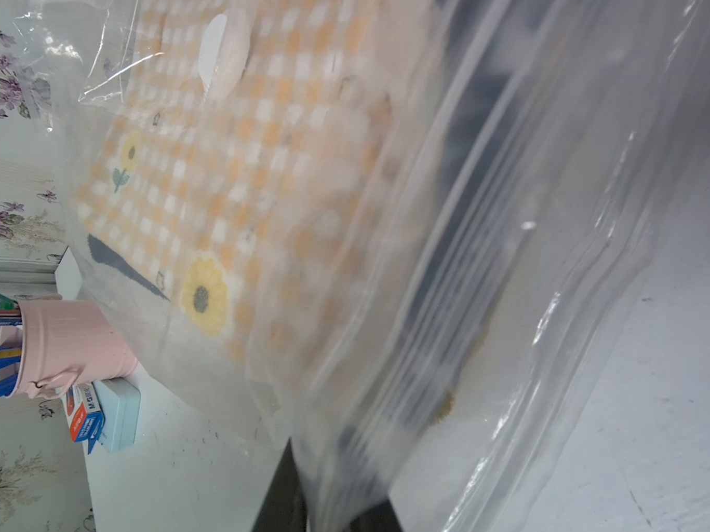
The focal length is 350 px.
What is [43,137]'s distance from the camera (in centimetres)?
44.2

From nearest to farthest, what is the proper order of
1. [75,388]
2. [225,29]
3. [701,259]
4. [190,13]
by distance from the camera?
[701,259]
[225,29]
[190,13]
[75,388]

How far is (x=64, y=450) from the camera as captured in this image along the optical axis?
505 mm

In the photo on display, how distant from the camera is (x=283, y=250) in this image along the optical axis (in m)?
0.17

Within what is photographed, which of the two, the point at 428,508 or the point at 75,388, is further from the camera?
the point at 75,388

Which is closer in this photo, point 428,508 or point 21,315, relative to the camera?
point 428,508

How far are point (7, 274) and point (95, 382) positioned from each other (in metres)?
0.32

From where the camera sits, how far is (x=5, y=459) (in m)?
0.45

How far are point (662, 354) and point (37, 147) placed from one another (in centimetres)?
67.2

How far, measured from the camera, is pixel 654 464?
169mm

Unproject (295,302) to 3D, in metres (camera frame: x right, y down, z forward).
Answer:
(-0.029, 0.016, 0.167)

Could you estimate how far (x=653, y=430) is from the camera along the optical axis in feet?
0.56

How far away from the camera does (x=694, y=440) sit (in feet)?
0.53

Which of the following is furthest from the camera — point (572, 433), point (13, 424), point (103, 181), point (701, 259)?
point (13, 424)

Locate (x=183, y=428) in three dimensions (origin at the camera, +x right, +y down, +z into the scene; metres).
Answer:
(-0.177, 0.156, 0.351)

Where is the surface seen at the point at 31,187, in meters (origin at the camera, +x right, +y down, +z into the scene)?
(-0.486, -0.111, 0.481)

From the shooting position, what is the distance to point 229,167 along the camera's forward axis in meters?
0.20

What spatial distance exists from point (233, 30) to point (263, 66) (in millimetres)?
45

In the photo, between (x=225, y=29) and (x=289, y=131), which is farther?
(x=225, y=29)

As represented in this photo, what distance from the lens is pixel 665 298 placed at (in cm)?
16.8

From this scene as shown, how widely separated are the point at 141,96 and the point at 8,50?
24.3 centimetres

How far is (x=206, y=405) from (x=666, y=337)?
0.34 m

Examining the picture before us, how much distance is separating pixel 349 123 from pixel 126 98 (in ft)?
0.89
